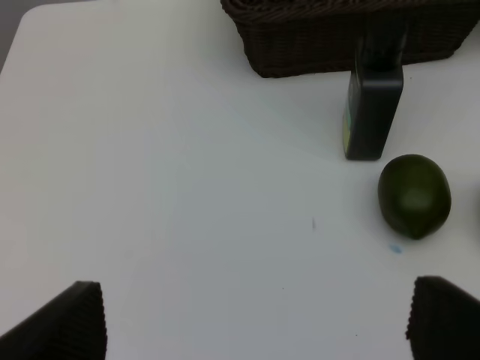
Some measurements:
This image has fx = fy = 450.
The gripper-frame vertical offset from the gripper line to the dark basket seen at 322,45 comes out to 0.021 meters up.
Aligning the TCP with the bottle seen at 373,112 requires a shift to the right.
The side of the gripper that the dark basket seen at 322,45 is on is the right.
The lateral correction needed for the green fruit seen at 414,195 is to the right.
